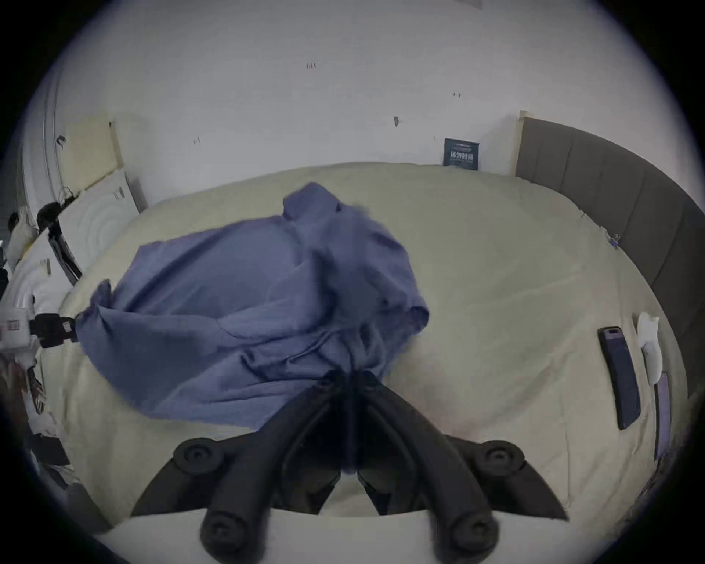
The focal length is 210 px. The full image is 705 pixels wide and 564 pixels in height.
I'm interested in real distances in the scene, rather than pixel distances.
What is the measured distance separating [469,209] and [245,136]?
3.169 ft

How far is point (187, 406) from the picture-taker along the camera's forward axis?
4.77 inches

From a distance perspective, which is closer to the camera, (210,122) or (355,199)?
(355,199)

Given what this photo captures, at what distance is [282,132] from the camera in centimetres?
72.4

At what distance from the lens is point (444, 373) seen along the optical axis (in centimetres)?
15.2

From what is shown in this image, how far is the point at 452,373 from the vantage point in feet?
0.49

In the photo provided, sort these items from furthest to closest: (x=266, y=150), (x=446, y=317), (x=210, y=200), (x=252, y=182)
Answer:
(x=266, y=150)
(x=252, y=182)
(x=210, y=200)
(x=446, y=317)

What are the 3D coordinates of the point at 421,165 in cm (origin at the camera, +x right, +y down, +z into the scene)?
(29.1, -49.6, 76.5)

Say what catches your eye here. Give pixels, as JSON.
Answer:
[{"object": "shirt", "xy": [247, 304]}, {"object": "grey headboard", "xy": [610, 183]}, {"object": "dark phone", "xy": [617, 381]}]

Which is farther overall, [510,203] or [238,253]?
[510,203]

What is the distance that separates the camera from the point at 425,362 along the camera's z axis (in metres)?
0.16

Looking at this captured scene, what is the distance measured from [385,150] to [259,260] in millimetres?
811

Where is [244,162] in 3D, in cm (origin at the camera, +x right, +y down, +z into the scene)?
(-51.7, -57.4, 80.3)

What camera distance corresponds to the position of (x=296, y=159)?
0.81 meters

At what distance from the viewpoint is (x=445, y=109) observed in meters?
0.63

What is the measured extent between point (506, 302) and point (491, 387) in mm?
106

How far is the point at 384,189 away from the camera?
1.548 ft

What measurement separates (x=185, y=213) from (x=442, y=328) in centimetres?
80.8
